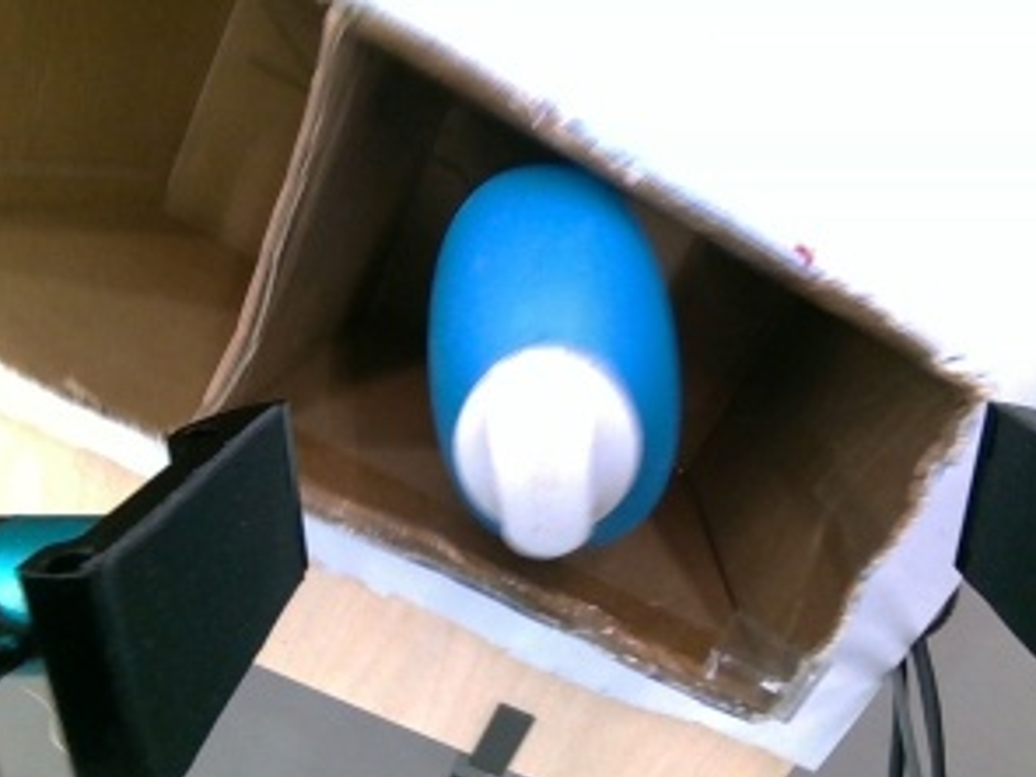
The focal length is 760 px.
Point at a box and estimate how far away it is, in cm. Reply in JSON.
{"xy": [824, 407], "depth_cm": 23.5}
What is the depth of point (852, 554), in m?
0.183
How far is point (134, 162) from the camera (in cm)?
27.3
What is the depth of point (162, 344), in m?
0.198
